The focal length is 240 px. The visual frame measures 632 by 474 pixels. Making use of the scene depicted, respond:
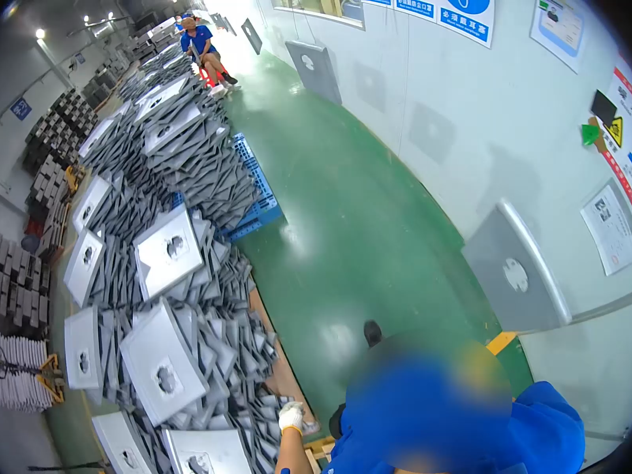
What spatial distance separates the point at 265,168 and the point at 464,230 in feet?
5.075

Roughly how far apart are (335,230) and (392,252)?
40.0cm

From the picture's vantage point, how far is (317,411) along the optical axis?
1.060m

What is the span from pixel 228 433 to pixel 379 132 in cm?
204.1

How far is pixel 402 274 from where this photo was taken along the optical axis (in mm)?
1427

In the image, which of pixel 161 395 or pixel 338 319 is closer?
pixel 161 395

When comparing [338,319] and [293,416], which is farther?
[338,319]

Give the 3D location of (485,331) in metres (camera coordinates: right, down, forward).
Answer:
(1.036, 0.547, 1.124)

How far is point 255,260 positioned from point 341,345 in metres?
0.794

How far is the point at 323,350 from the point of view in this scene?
123.5 cm

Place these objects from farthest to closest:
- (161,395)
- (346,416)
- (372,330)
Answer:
(372,330), (346,416), (161,395)

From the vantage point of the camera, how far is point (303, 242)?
1.624 m

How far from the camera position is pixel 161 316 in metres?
0.638

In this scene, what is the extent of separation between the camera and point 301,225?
165.7 cm

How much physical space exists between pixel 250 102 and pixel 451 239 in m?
2.263

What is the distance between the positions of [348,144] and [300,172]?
1.402ft

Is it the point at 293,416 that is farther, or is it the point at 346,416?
the point at 346,416

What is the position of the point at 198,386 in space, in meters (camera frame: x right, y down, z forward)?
(-0.329, 0.422, 0.535)

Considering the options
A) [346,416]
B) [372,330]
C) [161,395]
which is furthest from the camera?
[372,330]

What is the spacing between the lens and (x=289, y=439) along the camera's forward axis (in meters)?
0.455

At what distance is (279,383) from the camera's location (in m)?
1.148

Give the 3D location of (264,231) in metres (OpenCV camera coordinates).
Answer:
(-0.360, -0.039, 1.671)

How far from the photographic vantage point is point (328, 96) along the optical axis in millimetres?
1048
